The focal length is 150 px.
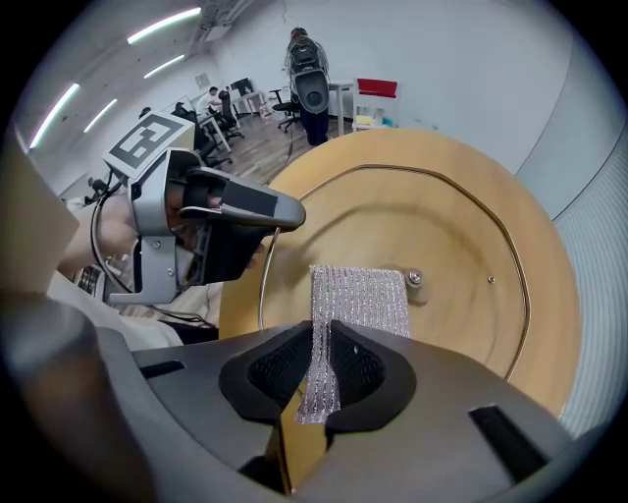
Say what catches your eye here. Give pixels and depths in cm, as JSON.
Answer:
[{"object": "striped cloth", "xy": [358, 295], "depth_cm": 11.8}]

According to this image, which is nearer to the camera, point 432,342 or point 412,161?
point 432,342

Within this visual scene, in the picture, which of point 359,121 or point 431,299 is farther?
point 359,121

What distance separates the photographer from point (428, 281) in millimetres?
171

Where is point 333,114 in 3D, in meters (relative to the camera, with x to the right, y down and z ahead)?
(0.198, -2.365, 2.064)

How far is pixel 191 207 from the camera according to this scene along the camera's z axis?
0.093 metres

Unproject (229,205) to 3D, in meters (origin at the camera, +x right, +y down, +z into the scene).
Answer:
(-0.073, -0.034, 0.103)

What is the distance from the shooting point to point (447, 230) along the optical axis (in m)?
0.201

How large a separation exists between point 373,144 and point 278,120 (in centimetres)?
352.4

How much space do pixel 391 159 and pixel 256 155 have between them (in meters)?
2.231

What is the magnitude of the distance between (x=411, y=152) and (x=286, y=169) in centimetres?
32.6

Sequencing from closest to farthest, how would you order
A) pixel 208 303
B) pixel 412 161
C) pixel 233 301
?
pixel 233 301 < pixel 412 161 < pixel 208 303

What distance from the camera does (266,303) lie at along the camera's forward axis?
18.4cm

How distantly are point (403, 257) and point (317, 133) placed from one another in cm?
195.5

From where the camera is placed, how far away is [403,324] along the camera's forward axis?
116 mm

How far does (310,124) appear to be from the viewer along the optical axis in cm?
142.6

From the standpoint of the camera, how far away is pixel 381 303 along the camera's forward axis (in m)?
0.116

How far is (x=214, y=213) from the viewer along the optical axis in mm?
99
